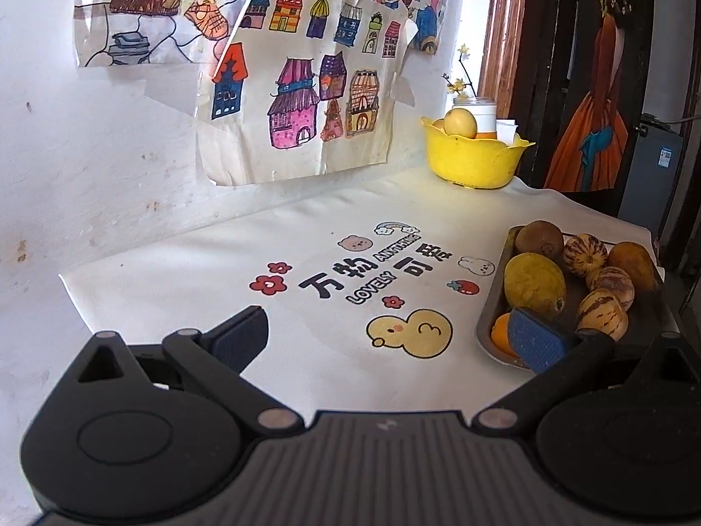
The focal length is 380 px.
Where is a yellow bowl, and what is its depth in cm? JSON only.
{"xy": [470, 163], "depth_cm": 62.1}
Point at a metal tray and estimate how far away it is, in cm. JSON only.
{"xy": [650, 316], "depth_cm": 31.0}
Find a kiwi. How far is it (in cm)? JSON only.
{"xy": [543, 238], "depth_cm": 39.0}
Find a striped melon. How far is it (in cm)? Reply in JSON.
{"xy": [599, 309], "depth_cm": 25.7}
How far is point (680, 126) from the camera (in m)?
1.840
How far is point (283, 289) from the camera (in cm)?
30.1
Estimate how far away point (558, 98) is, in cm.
93.7
